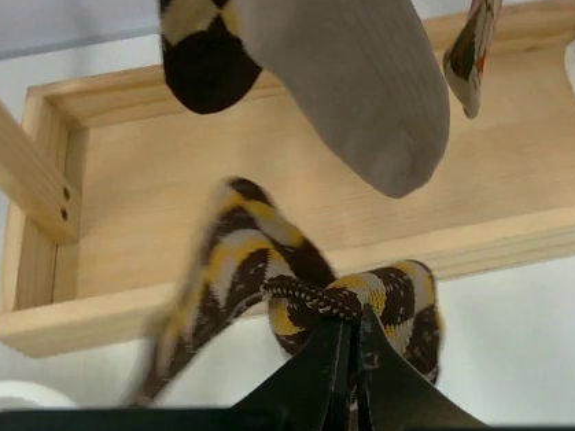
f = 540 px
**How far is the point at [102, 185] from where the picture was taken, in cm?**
49.4 cm

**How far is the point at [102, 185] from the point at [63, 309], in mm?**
147 mm

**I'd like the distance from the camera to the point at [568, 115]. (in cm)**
46.3 cm

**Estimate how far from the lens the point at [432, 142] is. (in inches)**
11.2 in

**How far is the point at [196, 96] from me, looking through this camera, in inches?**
13.4 in

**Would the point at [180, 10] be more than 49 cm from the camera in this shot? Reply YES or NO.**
NO

